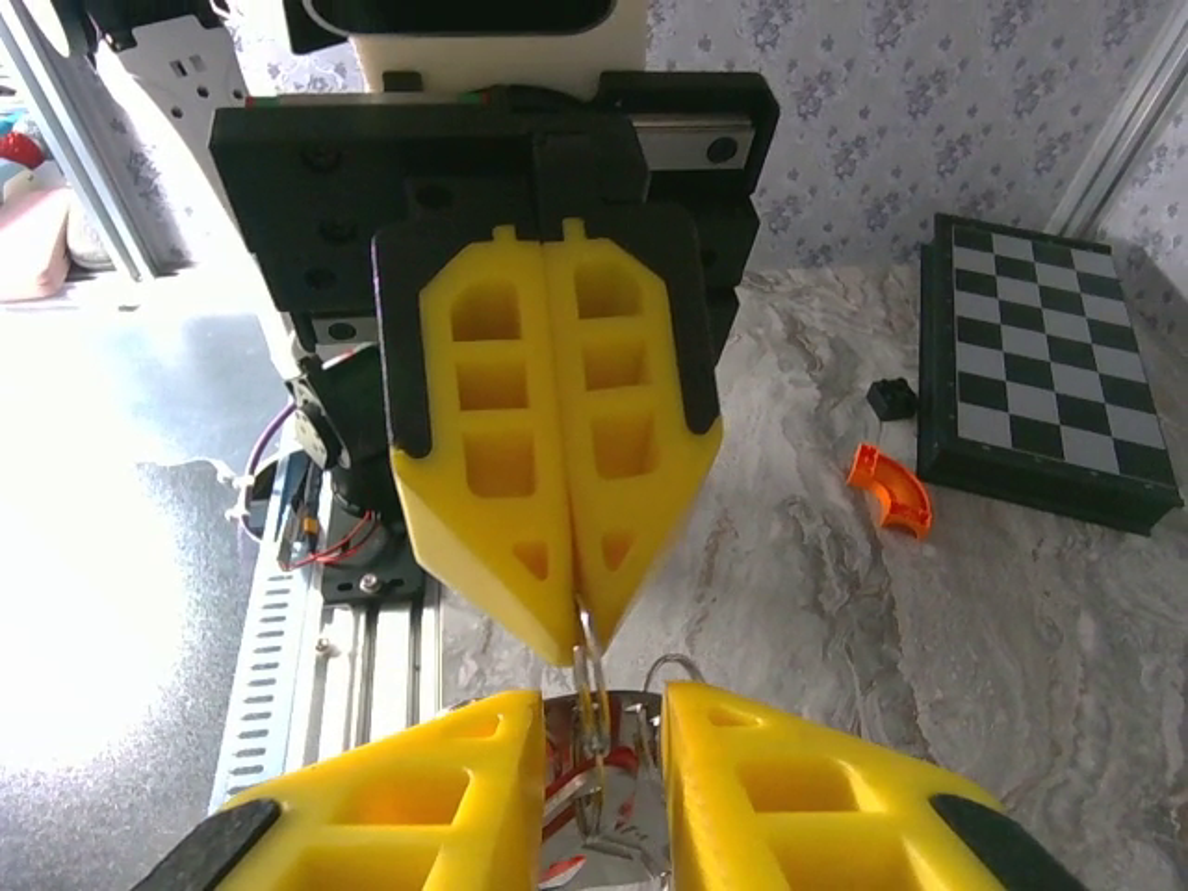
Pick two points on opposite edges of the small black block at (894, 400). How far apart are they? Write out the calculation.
Physical size ≈ 4.1 cm
Opposite edges: (867, 400), (916, 400)
Size in pixels = 916 − 867 = 49 px
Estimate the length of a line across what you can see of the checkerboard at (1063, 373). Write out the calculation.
Physical size ≈ 18.8 cm
Opposite edges: (922, 370), (1145, 375)
Size in pixels = √((1145 − 922)² + (375 − 370)²) = 223 px
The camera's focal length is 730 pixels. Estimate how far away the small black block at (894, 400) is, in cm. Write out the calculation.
Depth = focal length × physical size ÷ size in pixels = 730 × 4.1 ÷ 49 = 61.1 cm
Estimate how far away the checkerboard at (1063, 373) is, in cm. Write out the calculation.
Depth = focal length × physical size ÷ size in pixels = 730 × 18.8 ÷ 223 = 61.5 cm
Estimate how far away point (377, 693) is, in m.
0.46
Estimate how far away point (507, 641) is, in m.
0.49
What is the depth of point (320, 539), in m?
0.53
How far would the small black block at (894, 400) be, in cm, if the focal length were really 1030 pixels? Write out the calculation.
Depth = focal length × physical size ÷ size in pixels = 1030 × 4.1 ÷ 49 = 86.2 cm
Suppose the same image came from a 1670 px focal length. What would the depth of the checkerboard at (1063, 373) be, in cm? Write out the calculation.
Depth = focal length × physical size ÷ size in pixels = 1670 × 18.8 ÷ 223 = 140.8 cm
